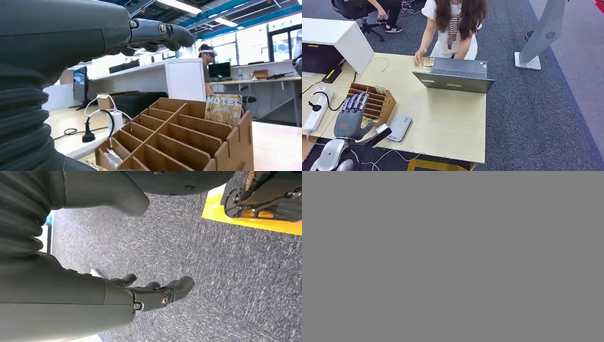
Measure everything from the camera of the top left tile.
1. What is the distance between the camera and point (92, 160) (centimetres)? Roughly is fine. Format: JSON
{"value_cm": 37}
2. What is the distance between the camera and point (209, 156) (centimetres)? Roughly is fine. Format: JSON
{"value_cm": 16}
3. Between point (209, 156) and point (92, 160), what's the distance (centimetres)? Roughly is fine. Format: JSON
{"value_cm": 31}
